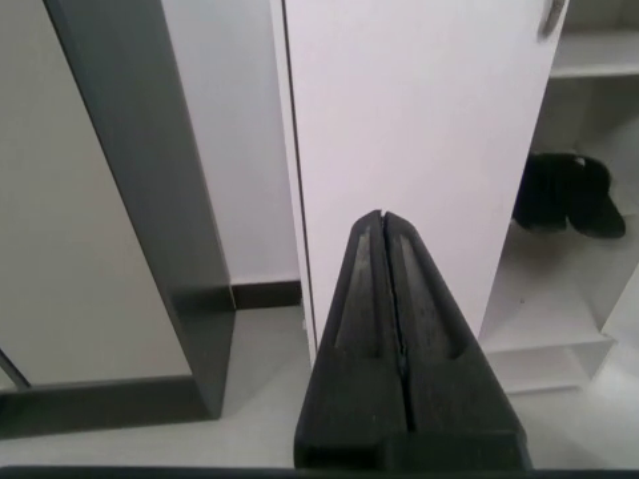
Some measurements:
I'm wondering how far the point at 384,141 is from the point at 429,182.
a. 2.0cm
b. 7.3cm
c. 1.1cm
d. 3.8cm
b.
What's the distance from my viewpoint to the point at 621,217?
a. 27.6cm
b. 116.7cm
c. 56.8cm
c.
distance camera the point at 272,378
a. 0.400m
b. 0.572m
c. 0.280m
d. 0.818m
d.
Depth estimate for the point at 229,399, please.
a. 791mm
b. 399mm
a.
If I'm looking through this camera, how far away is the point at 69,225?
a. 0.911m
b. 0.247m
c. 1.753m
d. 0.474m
d.
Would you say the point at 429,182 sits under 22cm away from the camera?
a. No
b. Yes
a.
